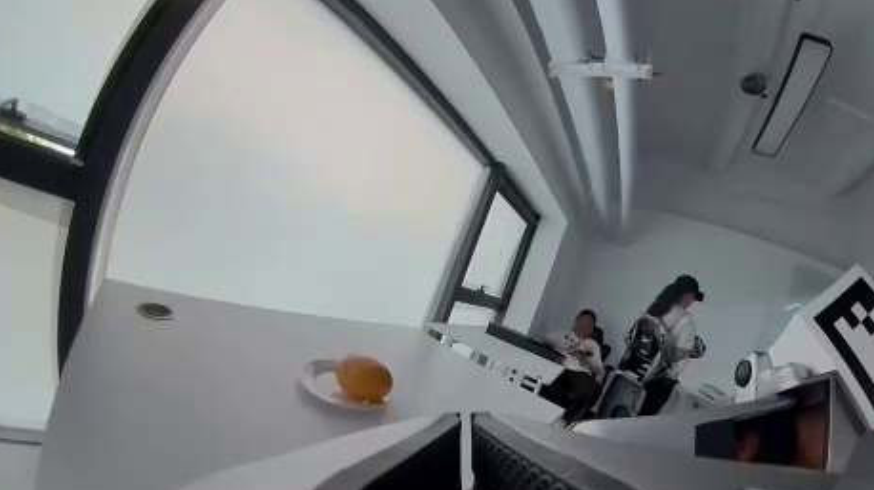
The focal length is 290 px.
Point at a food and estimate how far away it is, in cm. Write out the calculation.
Pixel: (365, 380)
Opposite edges: (336, 378), (392, 378)
Size in pixels = 392 - 336 = 56 px
True size ≈ 8.4 cm
Depth = focal length × true size / size in pixels = 290 × 8.4 / 56 = 43.5 cm
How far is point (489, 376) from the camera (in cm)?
80.8
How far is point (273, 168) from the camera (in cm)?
83.8
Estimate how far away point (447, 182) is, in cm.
157.5
